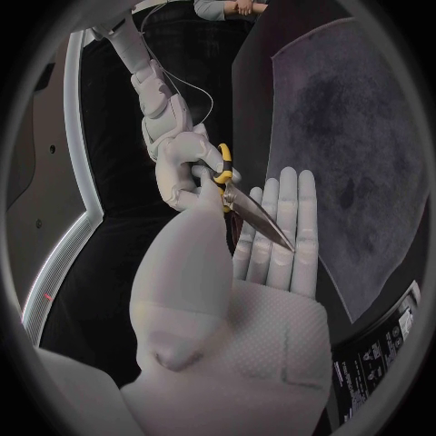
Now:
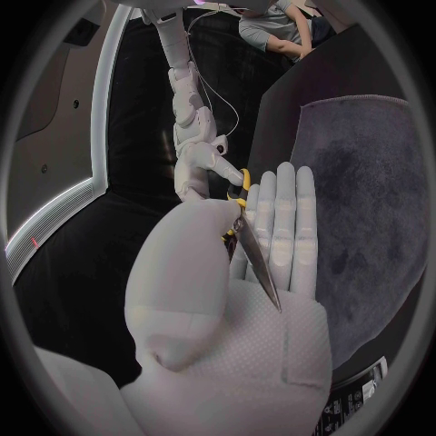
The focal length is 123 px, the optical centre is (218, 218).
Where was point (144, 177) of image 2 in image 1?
[136, 190]
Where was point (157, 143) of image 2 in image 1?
[140, 152]
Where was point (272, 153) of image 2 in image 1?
[254, 116]
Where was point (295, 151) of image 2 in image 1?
[276, 103]
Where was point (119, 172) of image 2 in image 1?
[111, 195]
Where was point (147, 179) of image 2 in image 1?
[139, 191]
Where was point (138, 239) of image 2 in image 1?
[144, 251]
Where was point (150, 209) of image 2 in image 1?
[149, 218]
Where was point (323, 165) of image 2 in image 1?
[307, 104]
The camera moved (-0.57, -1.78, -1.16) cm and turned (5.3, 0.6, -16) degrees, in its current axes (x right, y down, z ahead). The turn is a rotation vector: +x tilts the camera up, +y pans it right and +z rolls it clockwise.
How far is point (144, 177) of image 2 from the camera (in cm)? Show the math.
Match in image 1: (136, 190)
Lens distortion: too large to triangulate
Depth ≈ 124.7 cm
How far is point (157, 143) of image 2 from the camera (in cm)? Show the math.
Match in image 1: (140, 152)
Lens distortion: too large to triangulate
Depth ≈ 111.1 cm
